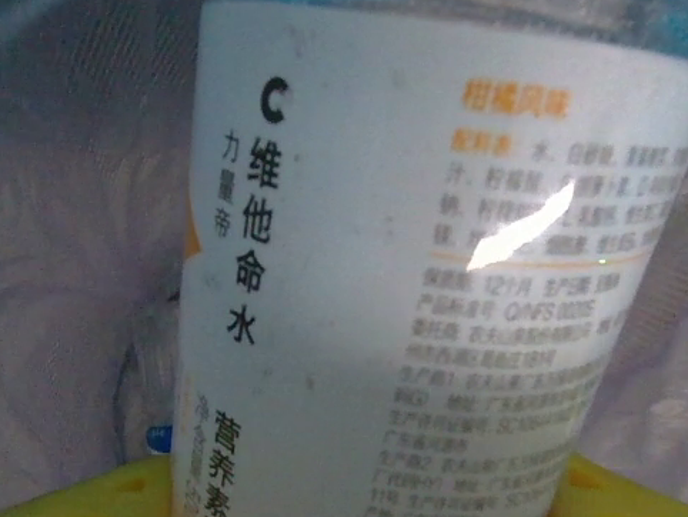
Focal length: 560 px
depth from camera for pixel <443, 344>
5.1 cm
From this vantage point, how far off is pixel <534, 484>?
6.1 cm
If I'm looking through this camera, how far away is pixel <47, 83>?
16.2 cm
